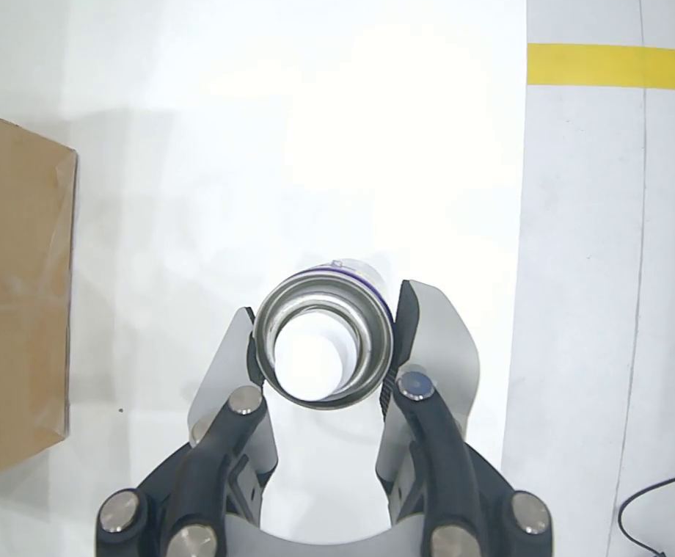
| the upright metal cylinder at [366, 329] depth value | 0.10m |
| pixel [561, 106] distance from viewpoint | 0.78m |
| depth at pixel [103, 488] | 0.28m |
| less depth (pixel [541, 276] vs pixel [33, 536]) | Pixel [33, 536] |
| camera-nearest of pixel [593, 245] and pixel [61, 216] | Pixel [61, 216] |
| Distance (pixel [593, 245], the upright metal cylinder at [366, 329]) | 0.87m |
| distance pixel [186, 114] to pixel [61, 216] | 0.12m |
